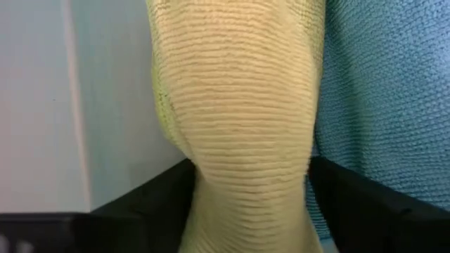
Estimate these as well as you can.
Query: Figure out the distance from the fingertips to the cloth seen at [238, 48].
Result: Estimated at 2.4 inches.
